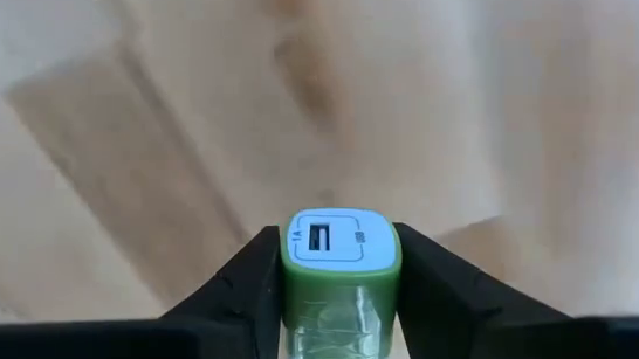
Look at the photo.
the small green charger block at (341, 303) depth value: 8.4 centimetres
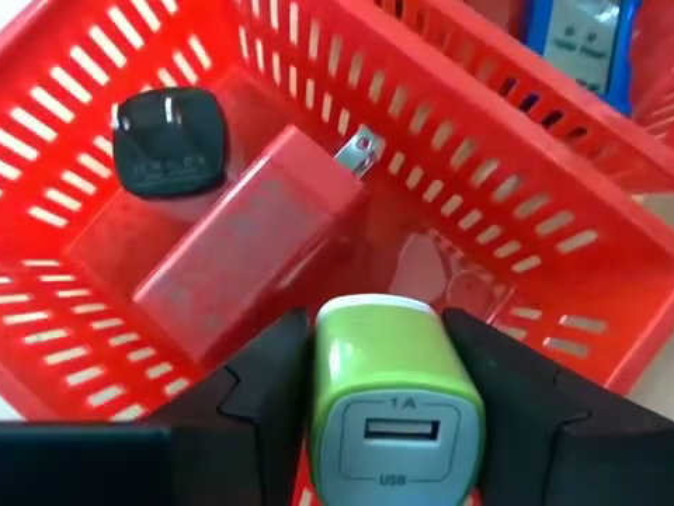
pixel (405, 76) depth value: 10.6 centimetres
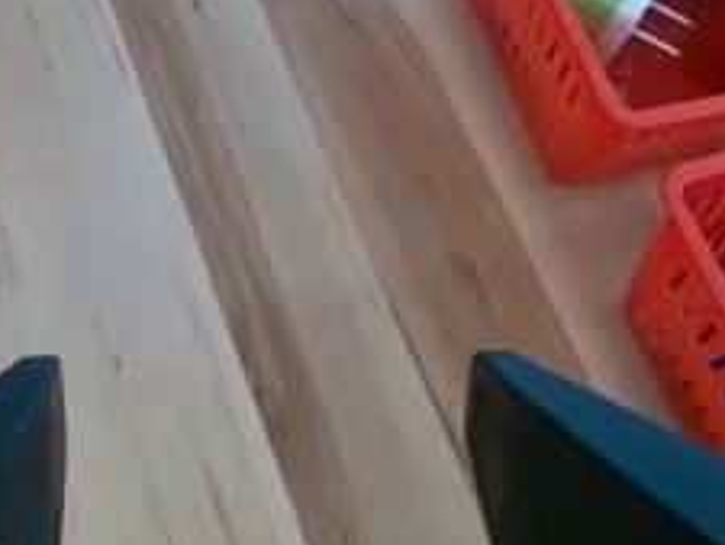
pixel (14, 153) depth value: 27.9 centimetres
